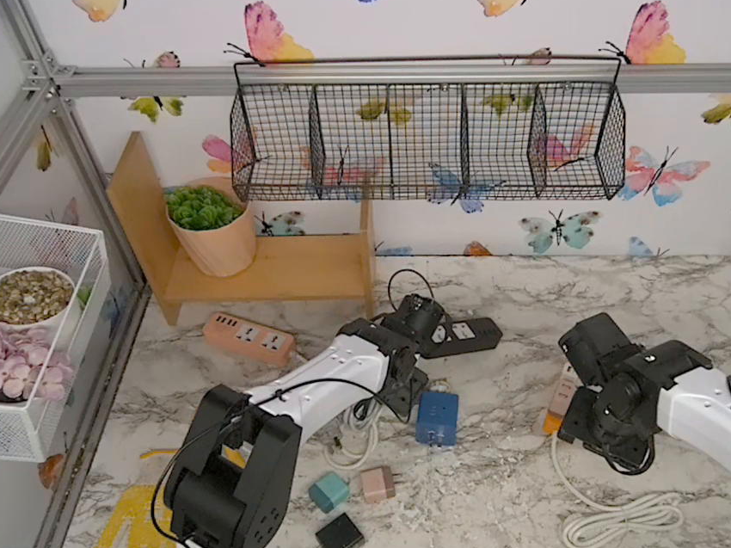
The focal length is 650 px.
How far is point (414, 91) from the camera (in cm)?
94.8
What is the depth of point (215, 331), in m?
1.105
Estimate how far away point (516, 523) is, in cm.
91.8
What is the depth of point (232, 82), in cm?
93.2
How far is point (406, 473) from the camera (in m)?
0.968
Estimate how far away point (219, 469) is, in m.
0.570
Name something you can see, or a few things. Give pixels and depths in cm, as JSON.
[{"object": "blue plug adapter", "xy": [437, 417], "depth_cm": 97.0}, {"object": "black plug adapter", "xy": [338, 537], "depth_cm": 88.6}, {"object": "pink power strip", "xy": [257, 338], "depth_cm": 108.9}, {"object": "teal plug adapter", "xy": [329, 490], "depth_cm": 92.7}, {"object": "wooden shelf", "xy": [316, 268], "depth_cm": 113.5}, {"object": "black wire basket", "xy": [521, 125], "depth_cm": 98.7}]
